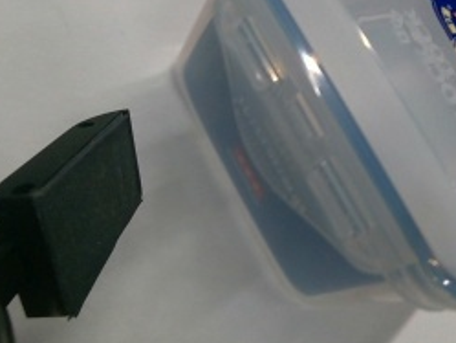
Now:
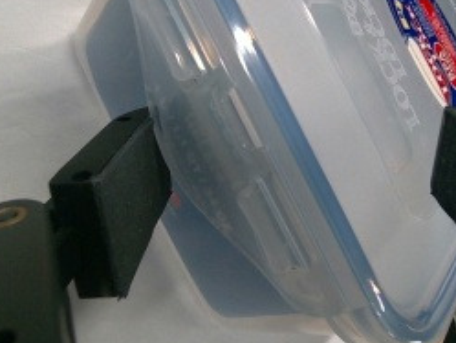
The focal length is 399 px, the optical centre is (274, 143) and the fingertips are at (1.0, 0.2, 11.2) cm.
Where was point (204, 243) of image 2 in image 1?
[285, 226]
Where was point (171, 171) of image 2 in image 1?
[256, 166]
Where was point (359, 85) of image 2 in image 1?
[407, 84]
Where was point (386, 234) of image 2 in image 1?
[441, 211]
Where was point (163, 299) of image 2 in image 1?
[251, 284]
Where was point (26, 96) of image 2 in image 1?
[142, 114]
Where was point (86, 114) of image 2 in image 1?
[185, 126]
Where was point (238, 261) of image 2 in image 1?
[315, 239]
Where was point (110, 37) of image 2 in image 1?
[203, 64]
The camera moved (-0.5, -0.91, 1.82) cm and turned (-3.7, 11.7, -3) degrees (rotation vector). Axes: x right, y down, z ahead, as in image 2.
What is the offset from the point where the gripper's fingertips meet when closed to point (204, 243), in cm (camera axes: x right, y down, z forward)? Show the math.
In image 1: (285, 226)
Lens distortion: small
Without the rotation = (285, 226) rotated by (3.7, -11.7, 3) degrees = (199, 199)
Disparity in y = 199 - 243 = -44 px
Pixels from centre = 199 - 143 = 56 px
Depth = (focal length * move down - pixels from centre * move ahead) / disparity = (399 * (-0.91) - 56 * 1.82) / (-44) = (-363.09 - 101.92) / (-44) = -465.01 / (-44) = 10.6 cm
Right of the camera = (x - centre x) * depth / focal length = (204 - 274) * 10.6 / 399 = -1.9 cm
Down from the camera = (y - centre y) * depth / focal length = (243 - 143) * 10.6 / 399 = 2.7 cm
From the fingertips = (right, down, depth) - fingertips = (-1.9, 2.7, 10.6) - (1.0, 0.2, 11.2) = (-2.9, 2.5, -0.6) cm
Between the fingers? no
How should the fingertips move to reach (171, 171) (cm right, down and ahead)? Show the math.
In image 1: (256, 166)
Lens distortion: small
Without the rotation = (256, 166) rotated by (3.7, -11.7, 3) degrees = (172, 137)
Disparity in y = 137 - 171 = -34 px
Pixels from centre = 137 - 143 = -6 px
Depth = (focal length * move down - pixels from centre * move ahead) / disparity = (399 * (-0.91) - (-6) * 1.82) / (-34) = (-363.09 - (-10.92)) / (-34) = -352.17 / (-34) = 10.4 cm
Right of the camera = (x - centre x) * depth / focal length = (171 - 274) * 10.4 / 399 = -2.7 cm
Down from the camera = (y - centre y) * depth / focal length = (171 - 143) * 10.4 / 399 = 0.7 cm
From the fingertips = (right, down, depth) - fingertips = (-2.7, 0.7, 10.4) - (1.0, 0.2, 11.2) = (-3.7, 0.5, -0.8) cm
Between the fingers? maybe
